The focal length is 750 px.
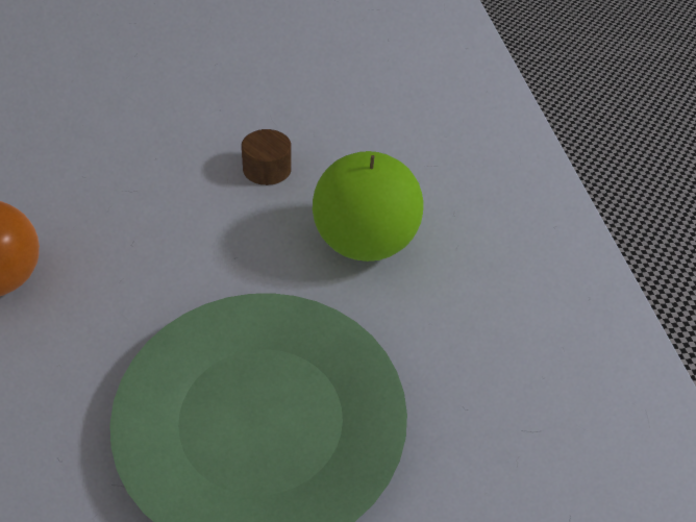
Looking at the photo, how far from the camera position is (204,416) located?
45.3cm

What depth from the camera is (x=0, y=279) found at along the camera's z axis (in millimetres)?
477

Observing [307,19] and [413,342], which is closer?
[413,342]

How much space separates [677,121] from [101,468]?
7.166 feet

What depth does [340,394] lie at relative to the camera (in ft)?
1.53

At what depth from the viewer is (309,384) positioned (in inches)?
18.55

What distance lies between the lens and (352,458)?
434mm

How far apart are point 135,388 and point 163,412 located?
2.2 cm

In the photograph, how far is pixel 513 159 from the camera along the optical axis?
2.067 feet

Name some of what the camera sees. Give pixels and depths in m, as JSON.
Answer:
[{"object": "plate", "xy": [258, 424], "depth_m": 0.451}, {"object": "cylinder", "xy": [267, 156], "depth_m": 0.577}]

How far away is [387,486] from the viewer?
0.42 metres

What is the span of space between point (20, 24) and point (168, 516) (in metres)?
0.54

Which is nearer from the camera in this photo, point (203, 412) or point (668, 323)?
point (203, 412)

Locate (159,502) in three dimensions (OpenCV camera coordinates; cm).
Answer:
(-10.2, 13.1, 40.7)

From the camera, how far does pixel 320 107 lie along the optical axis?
0.66m

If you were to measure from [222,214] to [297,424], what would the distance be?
0.19m

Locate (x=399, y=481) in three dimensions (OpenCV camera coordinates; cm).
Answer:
(3.0, 12.7, 43.7)
